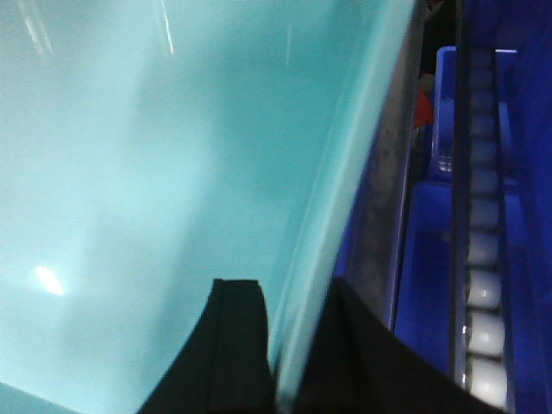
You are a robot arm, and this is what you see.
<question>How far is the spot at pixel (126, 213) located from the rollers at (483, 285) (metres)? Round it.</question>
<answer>0.30</answer>
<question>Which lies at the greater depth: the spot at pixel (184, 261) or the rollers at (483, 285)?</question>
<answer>rollers at (483, 285)</answer>
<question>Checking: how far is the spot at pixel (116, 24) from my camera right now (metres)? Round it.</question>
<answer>0.20</answer>
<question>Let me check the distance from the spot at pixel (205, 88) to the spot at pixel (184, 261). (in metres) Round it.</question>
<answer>0.08</answer>
